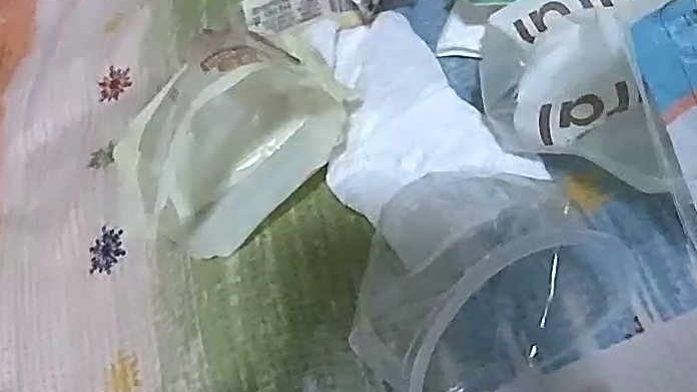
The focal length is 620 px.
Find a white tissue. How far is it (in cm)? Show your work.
Position in the image: (409, 130)
Edges: (342, 202), (455, 94)
Size in the image = √((455 - 342)² + (202 - 94)²) = 156 px
Physical size ≈ 5.4 cm
Depth = focal length · physical size / size in the image = 620 · 5.4 / 156 = 21.5 cm
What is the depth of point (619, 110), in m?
0.171
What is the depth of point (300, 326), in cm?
20.8
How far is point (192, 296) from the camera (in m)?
0.226
